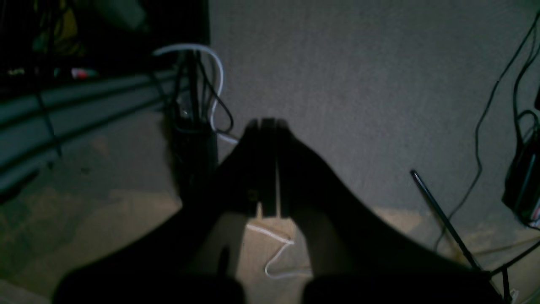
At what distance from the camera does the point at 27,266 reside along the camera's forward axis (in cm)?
92.3

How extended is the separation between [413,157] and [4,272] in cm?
165.5

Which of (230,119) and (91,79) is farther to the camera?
(230,119)

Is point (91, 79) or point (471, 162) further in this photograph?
point (471, 162)

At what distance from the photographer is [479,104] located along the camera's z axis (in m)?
0.662

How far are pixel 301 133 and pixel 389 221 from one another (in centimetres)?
47.8

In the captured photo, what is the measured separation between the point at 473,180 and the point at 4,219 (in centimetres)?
166.0

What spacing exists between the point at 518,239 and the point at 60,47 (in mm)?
1653

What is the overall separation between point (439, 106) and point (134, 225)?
3.528 feet

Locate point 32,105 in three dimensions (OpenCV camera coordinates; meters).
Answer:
(-0.210, -0.041, 0.200)

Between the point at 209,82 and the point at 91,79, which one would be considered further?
the point at 209,82

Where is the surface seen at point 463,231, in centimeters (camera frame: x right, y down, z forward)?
(72.3, 29.7, 86.1)

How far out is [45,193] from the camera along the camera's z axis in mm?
776

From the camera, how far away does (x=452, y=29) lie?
0.581 m

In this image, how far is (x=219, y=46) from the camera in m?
0.590

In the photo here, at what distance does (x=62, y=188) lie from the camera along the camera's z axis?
768mm

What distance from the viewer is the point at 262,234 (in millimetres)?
866

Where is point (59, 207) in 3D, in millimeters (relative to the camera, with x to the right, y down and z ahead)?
(-742, 195, 803)

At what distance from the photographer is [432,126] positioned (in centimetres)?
69.0

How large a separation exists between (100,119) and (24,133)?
9.3 centimetres

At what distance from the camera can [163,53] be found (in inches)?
20.12
